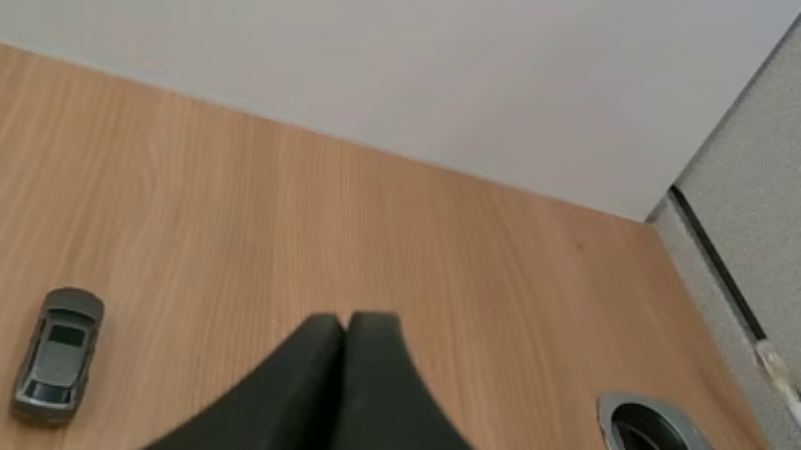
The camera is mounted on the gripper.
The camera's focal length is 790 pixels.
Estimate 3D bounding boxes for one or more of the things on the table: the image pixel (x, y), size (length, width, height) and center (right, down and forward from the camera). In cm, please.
- gray toy car: [51, 380], [6.1, 2.6, 2.3], [-14.5, 5.6, 34.8] cm

